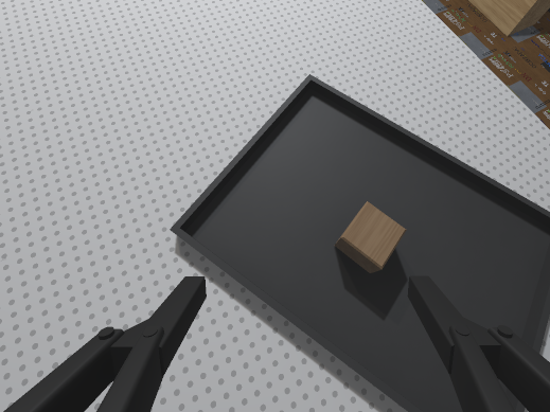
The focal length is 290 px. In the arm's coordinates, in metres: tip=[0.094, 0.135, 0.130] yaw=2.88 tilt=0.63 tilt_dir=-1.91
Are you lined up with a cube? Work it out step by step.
Cube: pixel (370, 238)
Where the gripper would land if lowered vertically: (300, 292)
Error right in the picture: about 0.051 m
Error up in the picture: about 0.035 m
Picture right, in the arm's axes = (cos(yaw), sin(yaw)) = (cos(2.88), sin(2.88)) = (-0.966, 0.259)
Picture up, in the arm's axes = (-sin(yaw), cos(yaw)) = (-0.259, -0.966)
Move = error right * picture right + error up * picture up = 0.051 * (-0.966, 0.259) + 0.035 * (-0.259, -0.966) = (-0.058, -0.021) m
New position = tip + move = (0.094, 0.135) + (-0.058, -0.021) = (0.036, 0.114) m
Length of the move = sqrt((-0.058)^2 + (-0.021)^2) = 0.062 m
Lined up (within 0.02 m)? 0.062 >= 0.02, so no
